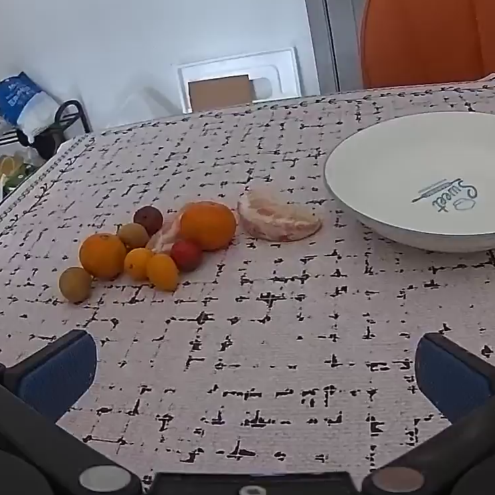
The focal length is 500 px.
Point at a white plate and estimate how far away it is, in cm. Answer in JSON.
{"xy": [433, 180], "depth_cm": 41.1}
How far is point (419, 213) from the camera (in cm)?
37.4
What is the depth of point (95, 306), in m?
0.365
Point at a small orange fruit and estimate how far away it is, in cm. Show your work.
Pixel: (103, 252)
Endpoints: (97, 277), (106, 233)
Size in the image = √((106 − 97)² + (277 − 233)²) = 45 px
Actual size ≈ 3.6 cm
Depth = focal length × actual size ÷ size in the image = 500 × 3.6 ÷ 45 = 40.0 cm
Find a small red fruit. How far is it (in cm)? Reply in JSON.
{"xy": [184, 252], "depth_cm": 37.2}
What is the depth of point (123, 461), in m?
0.238
